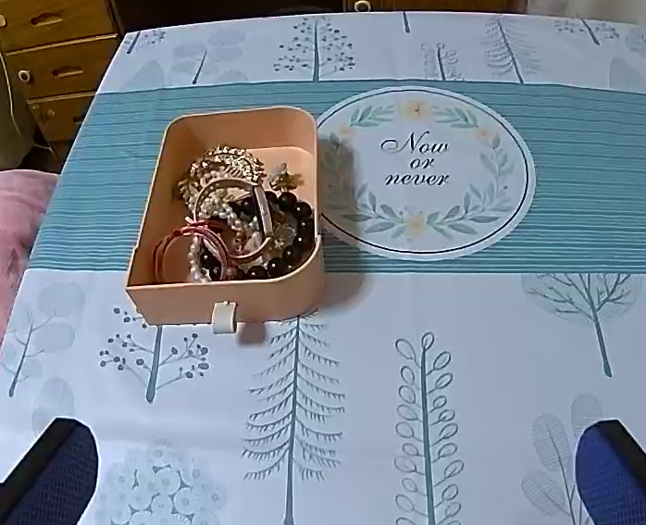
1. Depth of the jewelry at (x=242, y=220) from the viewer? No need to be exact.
17 in
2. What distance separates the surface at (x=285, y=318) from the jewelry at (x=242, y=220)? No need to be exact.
3 in
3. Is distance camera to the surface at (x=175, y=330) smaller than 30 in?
Yes
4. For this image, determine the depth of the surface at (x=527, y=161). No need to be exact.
18 in
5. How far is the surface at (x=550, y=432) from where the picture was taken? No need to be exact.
13 in
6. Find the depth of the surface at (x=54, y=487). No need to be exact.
4 in
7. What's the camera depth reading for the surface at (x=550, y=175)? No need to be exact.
18 in
